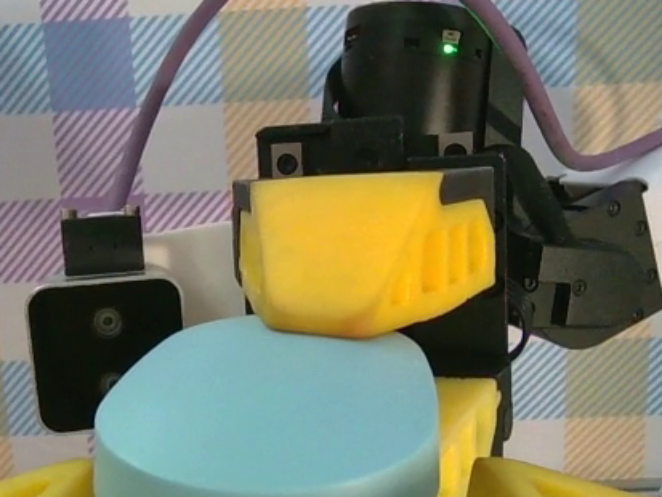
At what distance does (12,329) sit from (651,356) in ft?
2.264

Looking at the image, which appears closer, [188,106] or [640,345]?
[188,106]

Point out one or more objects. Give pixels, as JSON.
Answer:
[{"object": "case", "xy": [268, 480]}]

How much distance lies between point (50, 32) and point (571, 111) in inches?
20.82

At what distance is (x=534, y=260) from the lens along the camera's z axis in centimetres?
24.1

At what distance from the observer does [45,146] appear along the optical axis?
0.629 meters

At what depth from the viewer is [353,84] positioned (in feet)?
0.790

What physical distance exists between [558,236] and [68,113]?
0.534 metres

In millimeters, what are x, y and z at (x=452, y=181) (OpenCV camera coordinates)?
(20, -11, 108)

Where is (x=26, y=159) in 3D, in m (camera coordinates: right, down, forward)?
(-0.316, -0.092, 0.630)

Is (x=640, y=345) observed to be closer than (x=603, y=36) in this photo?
No

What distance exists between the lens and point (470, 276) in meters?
0.118

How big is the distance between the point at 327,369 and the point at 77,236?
0.115 metres

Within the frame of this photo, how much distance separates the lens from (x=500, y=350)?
0.535 feet

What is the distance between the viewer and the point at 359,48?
0.783ft

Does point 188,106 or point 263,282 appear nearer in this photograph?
point 263,282

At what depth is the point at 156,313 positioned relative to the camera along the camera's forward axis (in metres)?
0.174

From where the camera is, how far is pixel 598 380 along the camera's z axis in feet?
2.283
